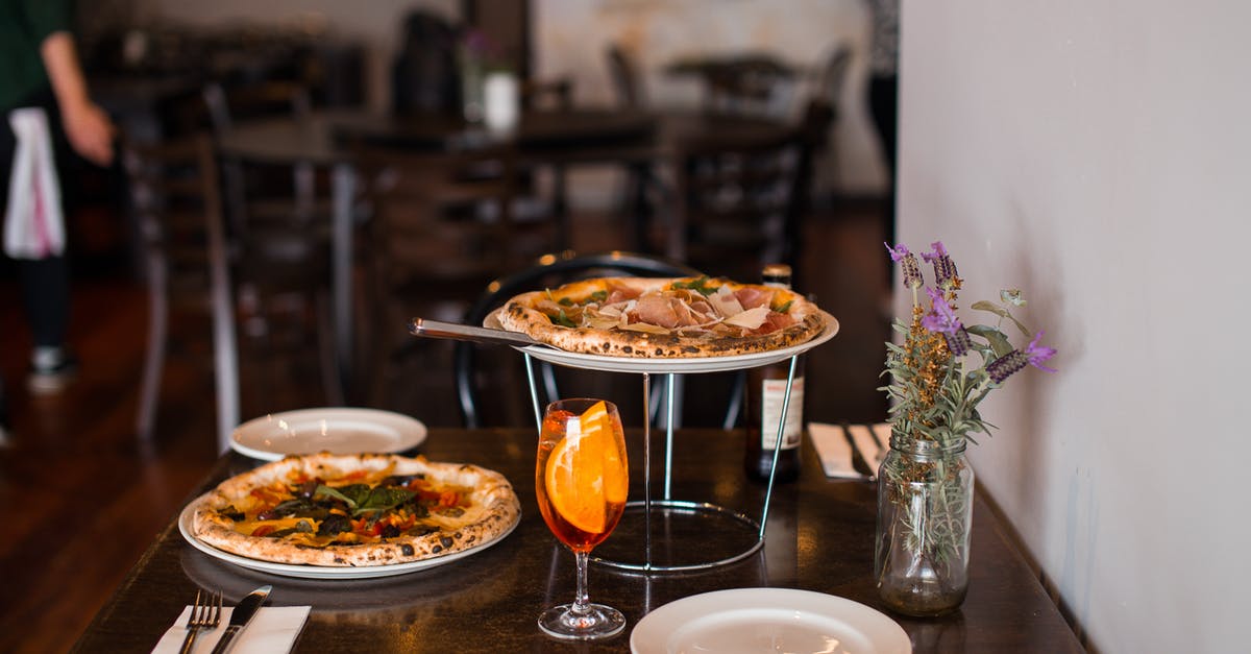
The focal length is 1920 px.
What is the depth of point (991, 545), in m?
1.849
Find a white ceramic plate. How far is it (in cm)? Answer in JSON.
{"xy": [673, 362], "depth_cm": 168.4}
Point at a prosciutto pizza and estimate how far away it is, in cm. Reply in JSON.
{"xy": [663, 317], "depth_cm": 179.3}
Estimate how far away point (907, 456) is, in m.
1.670
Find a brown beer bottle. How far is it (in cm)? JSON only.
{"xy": [770, 406], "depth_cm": 201.2}
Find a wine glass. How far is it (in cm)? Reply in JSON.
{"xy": [582, 502], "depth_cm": 162.6}
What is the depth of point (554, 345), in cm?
173.3
